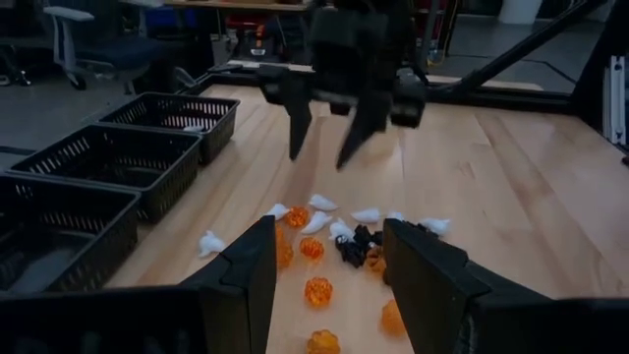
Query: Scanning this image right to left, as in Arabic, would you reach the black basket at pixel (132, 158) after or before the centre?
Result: after
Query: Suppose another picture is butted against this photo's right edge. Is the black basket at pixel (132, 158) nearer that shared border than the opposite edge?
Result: no
